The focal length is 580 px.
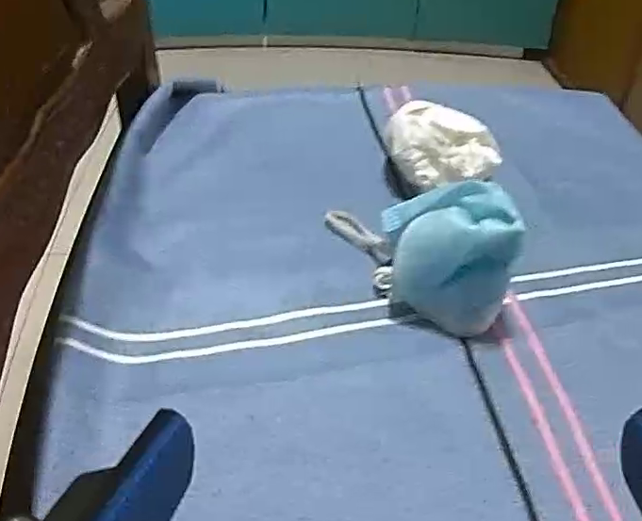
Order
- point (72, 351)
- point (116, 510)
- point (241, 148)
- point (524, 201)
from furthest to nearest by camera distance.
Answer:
point (241, 148), point (524, 201), point (72, 351), point (116, 510)

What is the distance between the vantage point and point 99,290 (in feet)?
0.904

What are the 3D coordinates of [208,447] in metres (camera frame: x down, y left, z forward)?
(0.075, 0.047, 0.224)

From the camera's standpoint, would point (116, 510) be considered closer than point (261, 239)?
Yes

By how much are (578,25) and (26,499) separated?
1.655 metres

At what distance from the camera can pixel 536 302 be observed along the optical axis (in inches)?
11.16

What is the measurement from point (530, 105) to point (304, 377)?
31.9cm

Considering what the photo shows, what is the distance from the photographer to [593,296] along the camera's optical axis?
28.6 cm

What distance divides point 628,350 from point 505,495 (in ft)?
0.355

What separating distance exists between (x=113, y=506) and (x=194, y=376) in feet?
0.553

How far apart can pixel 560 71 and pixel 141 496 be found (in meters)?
1.736

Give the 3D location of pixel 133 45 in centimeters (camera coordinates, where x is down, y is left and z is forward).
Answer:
(-14.2, 12.9, 35.6)

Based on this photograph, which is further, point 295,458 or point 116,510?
point 295,458

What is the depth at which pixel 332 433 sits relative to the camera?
0.229 metres

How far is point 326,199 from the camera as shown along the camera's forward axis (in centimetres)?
34.7

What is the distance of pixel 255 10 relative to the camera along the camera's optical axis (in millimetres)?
1483

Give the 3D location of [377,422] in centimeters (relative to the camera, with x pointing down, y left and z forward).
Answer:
(6.7, -2.2, 23.3)

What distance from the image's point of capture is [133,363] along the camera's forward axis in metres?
0.253

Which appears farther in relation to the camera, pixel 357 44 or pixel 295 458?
pixel 357 44

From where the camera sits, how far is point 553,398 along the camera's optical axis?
0.239m

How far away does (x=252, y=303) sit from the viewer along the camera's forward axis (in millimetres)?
283

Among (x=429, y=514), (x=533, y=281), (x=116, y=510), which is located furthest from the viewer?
(x=533, y=281)

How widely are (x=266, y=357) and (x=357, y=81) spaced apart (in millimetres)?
1277
